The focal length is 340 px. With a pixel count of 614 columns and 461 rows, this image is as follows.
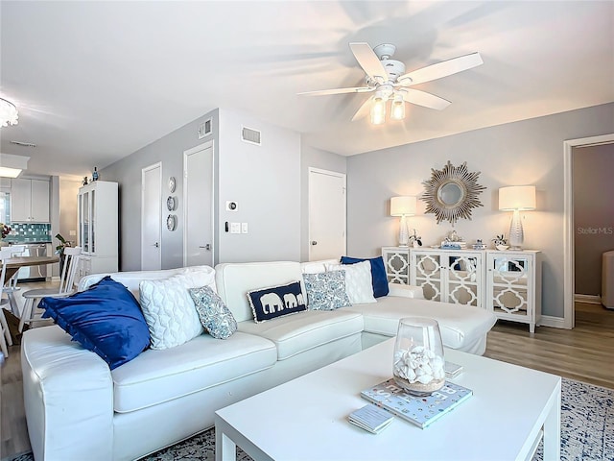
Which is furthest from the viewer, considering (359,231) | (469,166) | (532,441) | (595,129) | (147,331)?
(359,231)

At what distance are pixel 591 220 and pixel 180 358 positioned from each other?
6815mm

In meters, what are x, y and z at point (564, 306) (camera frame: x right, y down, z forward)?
(2.89, 0.86, 3.86)

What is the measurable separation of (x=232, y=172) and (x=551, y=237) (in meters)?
3.68

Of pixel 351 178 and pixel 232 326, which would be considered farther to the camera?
pixel 351 178

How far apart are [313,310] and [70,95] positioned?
3.02m

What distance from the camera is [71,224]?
840 cm

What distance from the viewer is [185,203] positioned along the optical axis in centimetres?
419

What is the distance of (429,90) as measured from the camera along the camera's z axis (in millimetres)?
3186

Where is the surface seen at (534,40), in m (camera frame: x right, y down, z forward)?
(1.56, -1.29, 2.35)

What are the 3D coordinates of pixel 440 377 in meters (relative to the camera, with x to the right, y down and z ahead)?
(0.54, 0.59, 1.38)

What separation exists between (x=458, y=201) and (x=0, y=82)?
5.01 metres

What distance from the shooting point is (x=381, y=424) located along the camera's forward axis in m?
1.17

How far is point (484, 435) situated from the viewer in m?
1.15

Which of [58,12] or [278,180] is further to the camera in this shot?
[278,180]

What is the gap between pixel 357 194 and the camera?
5.76 meters

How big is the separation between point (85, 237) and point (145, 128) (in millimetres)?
3162

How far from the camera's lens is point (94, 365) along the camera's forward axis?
1453 mm

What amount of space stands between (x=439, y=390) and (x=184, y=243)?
3505 millimetres

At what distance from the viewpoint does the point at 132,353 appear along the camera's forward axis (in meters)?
1.68

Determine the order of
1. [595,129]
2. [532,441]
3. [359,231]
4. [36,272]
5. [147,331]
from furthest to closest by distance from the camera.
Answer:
[36,272] → [359,231] → [595,129] → [147,331] → [532,441]

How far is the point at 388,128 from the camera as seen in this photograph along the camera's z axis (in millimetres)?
4352
